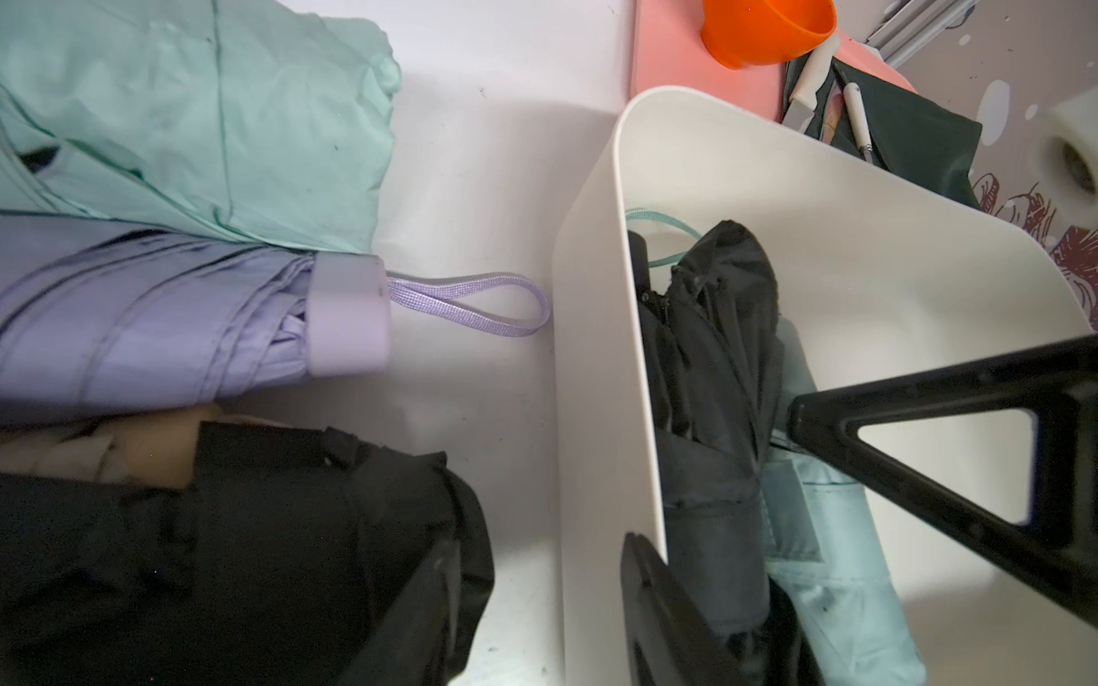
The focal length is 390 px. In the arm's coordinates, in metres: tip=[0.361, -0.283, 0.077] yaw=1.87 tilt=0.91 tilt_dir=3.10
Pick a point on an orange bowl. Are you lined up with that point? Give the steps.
Orange bowl: pixel (752, 32)
Where the gripper would land if it went straight down: (477, 531)
Offset right in the picture ≈ 0.173 m
Offset up in the picture ≈ 0.308 m
Picture right, in the arm's axes = (cos(yaw), sin(yaw)) = (cos(1.87), sin(1.87)) = (-0.295, 0.956)
Picture up, in the arm's axes = (-sin(yaw), cos(yaw)) = (-0.956, -0.295)
Move = offset right · picture right + offset up · picture up = 0.173 · (-0.295, 0.956) + 0.308 · (-0.956, -0.295) = (-0.345, 0.075) m
Goal = tip + move = (0.361, -0.283) + (-0.345, 0.075) = (0.016, -0.208) m
Length of the move = √((-0.345)² + 0.075²) = 0.353 m
Lined up (within 0.02 m)? 0.353 ≥ 0.02, so no
